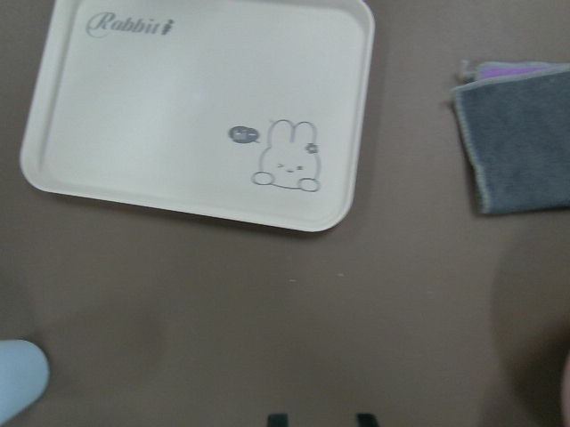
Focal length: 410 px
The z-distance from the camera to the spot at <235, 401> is 34.8 centimeters.
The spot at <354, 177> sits 35.6 centimeters from the camera.
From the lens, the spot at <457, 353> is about 33.6 centimeters away.
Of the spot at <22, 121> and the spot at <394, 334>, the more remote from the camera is the spot at <22, 121>.
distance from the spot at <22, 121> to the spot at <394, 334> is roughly 40.0 centimeters
